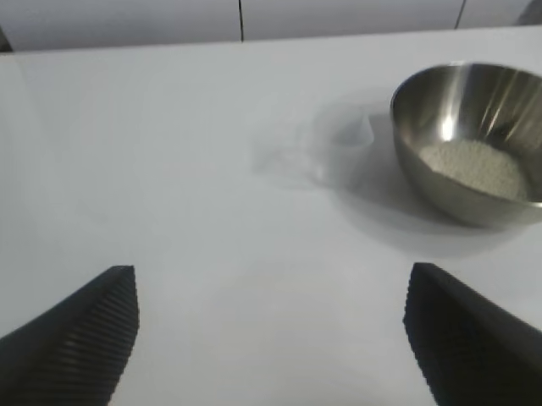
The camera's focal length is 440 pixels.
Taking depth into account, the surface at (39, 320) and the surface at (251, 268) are 313 millimeters apart.
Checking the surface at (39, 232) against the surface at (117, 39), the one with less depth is the surface at (39, 232).
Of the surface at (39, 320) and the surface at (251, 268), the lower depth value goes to the surface at (39, 320).
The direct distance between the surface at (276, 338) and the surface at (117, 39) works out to 622 millimeters.
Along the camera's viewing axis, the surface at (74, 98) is 549 millimeters out.
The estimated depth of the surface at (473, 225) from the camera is 437 millimeters.
